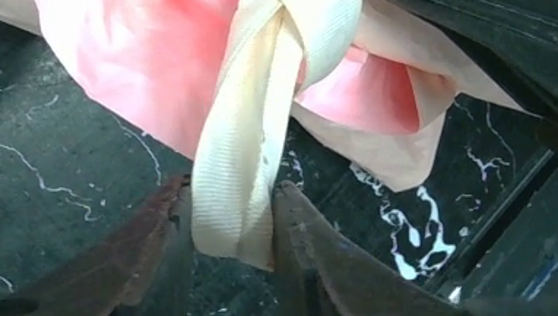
When you look at this photo, can you tell me which of the two, the surface at (536, 245) or the surface at (437, 179), is positioned farther away from the camera that took it?
The surface at (536, 245), by depth.
i need the depth for the surface at (466, 287)
Give it in millimetres. No need to be exact.
Maybe 408 millimeters.
Compute the norm of the vector from the surface at (437, 179) to the surface at (536, 245). Give it in millimetres. No need to be exact.
The distance is about 128 millimeters.
